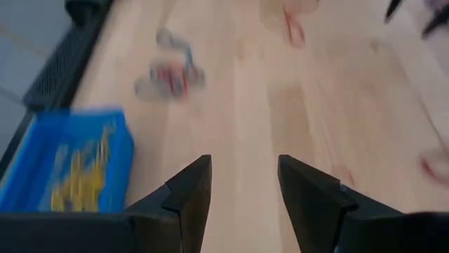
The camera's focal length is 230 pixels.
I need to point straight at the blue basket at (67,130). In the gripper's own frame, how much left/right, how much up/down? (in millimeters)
left by 207 millimetres, down by 42 millimetres
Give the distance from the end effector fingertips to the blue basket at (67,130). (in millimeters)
267 millimetres
